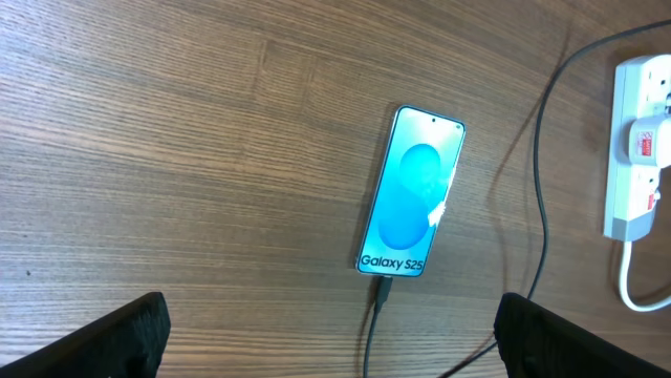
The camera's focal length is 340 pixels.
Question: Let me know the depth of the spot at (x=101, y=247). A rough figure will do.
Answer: That's 9in.

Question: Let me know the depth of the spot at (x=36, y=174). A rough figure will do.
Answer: That's 8in.

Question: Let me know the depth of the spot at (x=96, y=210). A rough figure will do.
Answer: That's 9in.

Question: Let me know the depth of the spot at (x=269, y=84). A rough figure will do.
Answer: That's 9in.

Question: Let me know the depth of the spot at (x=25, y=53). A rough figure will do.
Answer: That's 7in.

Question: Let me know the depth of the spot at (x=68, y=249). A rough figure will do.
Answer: That's 9in.

